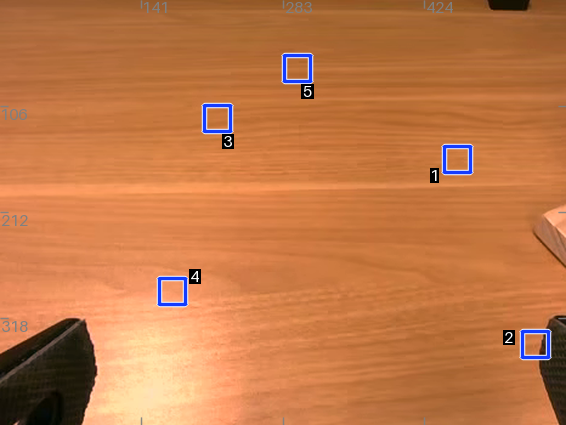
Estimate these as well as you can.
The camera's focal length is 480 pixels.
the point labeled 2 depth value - 23.3cm
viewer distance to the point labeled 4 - 25.6cm
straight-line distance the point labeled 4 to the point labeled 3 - 16.1cm
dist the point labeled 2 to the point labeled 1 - 14.5cm
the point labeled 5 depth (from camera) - 42.5cm
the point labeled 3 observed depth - 36.9cm
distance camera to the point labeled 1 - 33.5cm
